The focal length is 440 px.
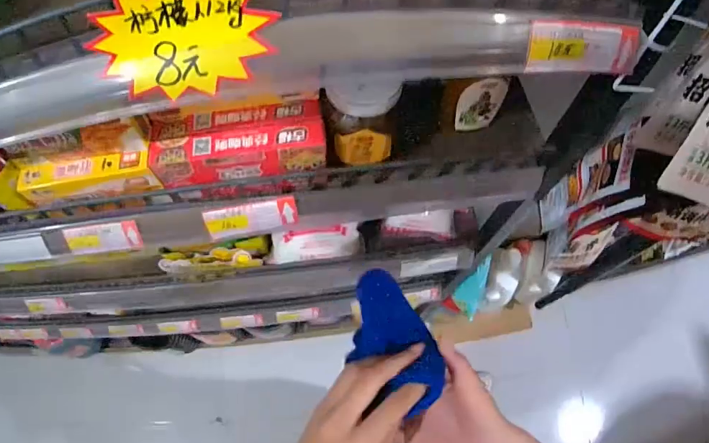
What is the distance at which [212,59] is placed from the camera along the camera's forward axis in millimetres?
229

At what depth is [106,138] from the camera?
0.333 metres

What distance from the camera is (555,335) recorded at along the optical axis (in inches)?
58.83

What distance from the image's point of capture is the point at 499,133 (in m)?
0.456

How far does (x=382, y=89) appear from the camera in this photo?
350mm

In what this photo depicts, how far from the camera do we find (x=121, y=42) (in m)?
0.209

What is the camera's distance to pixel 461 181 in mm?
489

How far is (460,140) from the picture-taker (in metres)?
0.464
